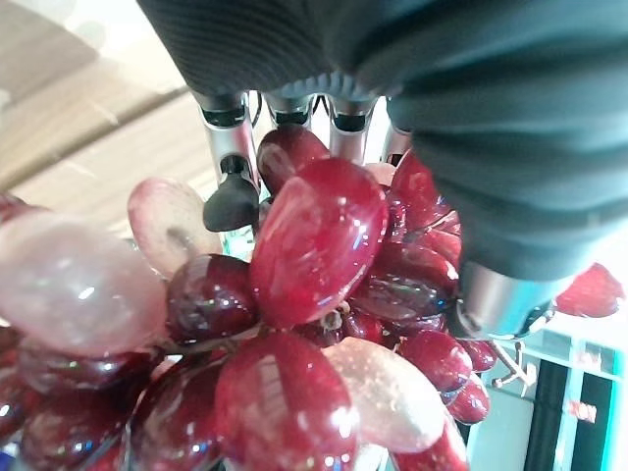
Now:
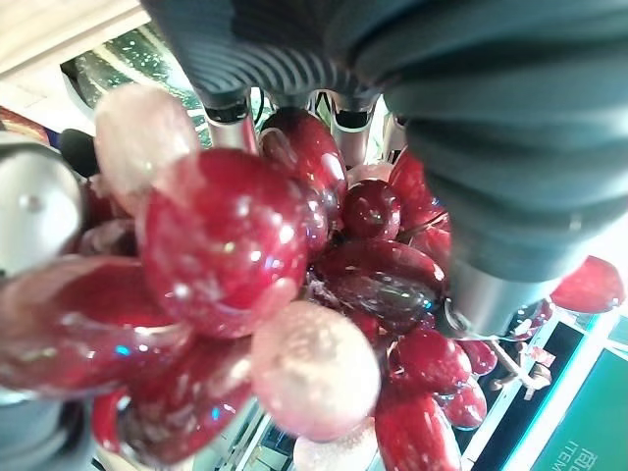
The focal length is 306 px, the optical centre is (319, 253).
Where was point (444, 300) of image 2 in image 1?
on the gripper
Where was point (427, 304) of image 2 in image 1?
moved
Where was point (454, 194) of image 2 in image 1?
on the gripper
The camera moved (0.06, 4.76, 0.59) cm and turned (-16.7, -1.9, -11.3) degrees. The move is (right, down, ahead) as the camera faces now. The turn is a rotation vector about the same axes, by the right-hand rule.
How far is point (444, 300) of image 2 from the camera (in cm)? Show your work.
Match in image 1: it moves with the camera, so can't triangulate
Depth: about 8.6 cm
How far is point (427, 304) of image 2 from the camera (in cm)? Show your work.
Match in image 1: it moved, so can't triangulate
Depth: about 8.8 cm
